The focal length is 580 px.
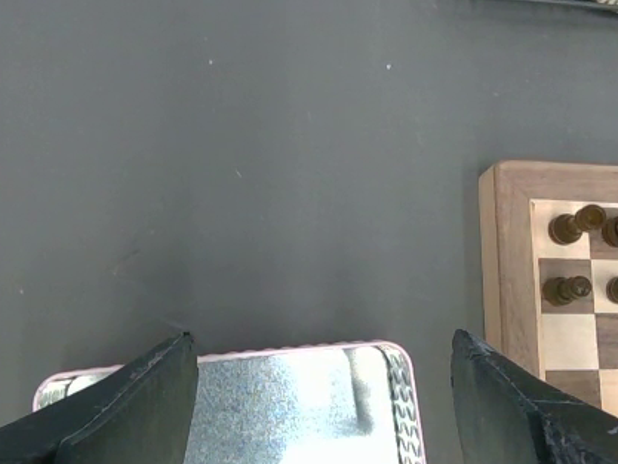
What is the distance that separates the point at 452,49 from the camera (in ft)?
1.186

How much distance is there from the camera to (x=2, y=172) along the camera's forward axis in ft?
1.041

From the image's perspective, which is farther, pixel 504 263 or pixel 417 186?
pixel 417 186

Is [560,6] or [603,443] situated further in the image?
[560,6]

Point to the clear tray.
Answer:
[402,451]

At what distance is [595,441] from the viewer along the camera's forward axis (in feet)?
0.254

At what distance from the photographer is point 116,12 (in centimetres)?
34.5

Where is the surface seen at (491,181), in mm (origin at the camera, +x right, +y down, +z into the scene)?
(102, -28, 324)

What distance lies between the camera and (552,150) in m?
0.353

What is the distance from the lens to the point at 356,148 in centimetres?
34.0

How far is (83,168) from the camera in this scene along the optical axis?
0.322m

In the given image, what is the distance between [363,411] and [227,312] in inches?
3.57

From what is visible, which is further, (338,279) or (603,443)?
(338,279)

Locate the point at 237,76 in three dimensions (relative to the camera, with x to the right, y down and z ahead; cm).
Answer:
(-4.1, -9.0, 34.3)

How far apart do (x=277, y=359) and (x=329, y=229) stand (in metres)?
0.078

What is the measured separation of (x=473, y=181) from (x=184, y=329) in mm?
186

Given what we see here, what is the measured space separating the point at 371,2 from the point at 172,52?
4.89 inches

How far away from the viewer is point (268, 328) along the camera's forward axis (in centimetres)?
31.2
